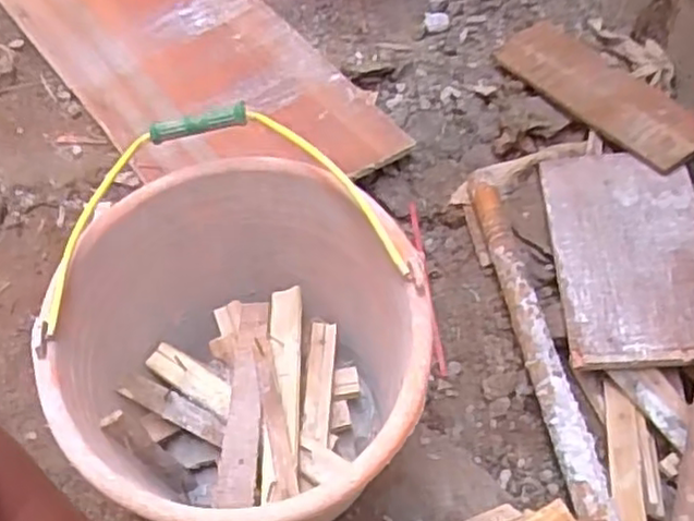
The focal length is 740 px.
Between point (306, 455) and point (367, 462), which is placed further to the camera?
point (306, 455)

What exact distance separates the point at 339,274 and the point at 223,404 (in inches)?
6.29

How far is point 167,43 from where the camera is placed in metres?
1.153

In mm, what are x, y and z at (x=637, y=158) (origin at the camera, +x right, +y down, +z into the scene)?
(357, -122, 963)

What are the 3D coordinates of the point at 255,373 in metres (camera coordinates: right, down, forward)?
(-0.083, 0.102, 0.657)

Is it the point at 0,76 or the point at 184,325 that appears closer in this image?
the point at 184,325

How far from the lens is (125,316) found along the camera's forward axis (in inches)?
27.01

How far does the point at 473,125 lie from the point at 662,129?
23.9 cm

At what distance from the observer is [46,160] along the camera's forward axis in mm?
980

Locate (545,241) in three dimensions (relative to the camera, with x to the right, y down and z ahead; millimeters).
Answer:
(243, -21, 942)

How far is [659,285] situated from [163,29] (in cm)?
79.4

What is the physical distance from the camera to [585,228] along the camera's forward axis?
0.904 meters

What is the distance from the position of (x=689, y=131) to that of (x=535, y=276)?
25.7 centimetres

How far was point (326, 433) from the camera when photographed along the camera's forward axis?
2.182 ft

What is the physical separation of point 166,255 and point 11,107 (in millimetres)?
538

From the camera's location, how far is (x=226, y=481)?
609 mm

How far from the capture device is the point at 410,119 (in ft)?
3.525

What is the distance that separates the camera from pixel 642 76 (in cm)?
107.8

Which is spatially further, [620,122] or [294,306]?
[620,122]

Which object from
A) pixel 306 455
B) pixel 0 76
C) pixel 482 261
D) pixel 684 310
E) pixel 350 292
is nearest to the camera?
pixel 306 455

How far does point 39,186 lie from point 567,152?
0.677 meters

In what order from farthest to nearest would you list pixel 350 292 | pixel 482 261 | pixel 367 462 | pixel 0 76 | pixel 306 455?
pixel 0 76, pixel 482 261, pixel 350 292, pixel 306 455, pixel 367 462

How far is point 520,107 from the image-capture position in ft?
3.479
